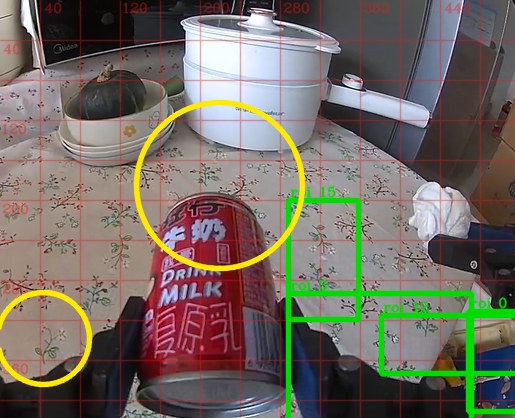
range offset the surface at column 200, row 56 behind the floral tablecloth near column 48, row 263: 4.7 inches
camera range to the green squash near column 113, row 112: 13.9 inches
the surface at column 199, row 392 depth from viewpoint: 3.1 inches
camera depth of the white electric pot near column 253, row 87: 14.8 inches
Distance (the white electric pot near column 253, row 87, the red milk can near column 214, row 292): 13.3 inches
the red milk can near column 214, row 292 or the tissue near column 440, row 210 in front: the red milk can
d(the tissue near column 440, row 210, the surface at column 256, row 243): 5.1 inches
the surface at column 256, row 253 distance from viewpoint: 4.5 inches
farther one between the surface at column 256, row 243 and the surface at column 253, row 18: the surface at column 253, row 18
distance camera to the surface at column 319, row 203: 15.6 inches
